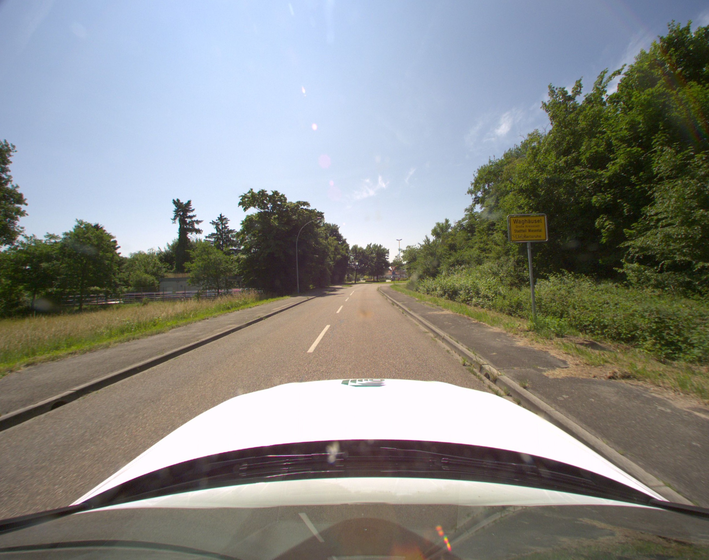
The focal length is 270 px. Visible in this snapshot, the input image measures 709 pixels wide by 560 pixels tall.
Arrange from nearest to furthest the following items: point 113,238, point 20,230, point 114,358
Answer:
1. point 114,358
2. point 20,230
3. point 113,238

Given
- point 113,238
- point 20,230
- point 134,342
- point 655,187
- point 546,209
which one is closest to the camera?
point 134,342

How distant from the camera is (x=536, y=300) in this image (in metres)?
10.1

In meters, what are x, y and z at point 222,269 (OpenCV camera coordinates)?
(-15.47, -1.02, 29.99)

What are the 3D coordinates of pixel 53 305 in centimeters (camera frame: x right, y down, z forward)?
(-3794, 325, 3289)

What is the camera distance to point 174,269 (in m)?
59.0

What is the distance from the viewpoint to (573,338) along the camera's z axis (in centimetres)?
554

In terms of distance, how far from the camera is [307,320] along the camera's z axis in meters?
9.85

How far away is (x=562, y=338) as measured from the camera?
18.0 ft

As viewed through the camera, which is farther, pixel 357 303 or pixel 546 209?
pixel 546 209

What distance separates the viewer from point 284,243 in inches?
1099

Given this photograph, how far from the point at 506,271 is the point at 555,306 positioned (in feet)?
40.0

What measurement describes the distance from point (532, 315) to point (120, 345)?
42.6ft

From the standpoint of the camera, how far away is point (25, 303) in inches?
1265

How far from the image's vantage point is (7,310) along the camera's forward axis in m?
30.2

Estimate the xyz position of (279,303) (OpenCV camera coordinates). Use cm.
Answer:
(-512, 158, 1701)

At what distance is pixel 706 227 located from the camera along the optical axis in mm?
9151

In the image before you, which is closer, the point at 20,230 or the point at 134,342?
the point at 134,342

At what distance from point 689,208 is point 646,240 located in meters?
1.53

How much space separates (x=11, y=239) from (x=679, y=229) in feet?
158

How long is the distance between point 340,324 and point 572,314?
7315 millimetres

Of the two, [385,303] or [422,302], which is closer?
[422,302]

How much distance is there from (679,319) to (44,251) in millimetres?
48557
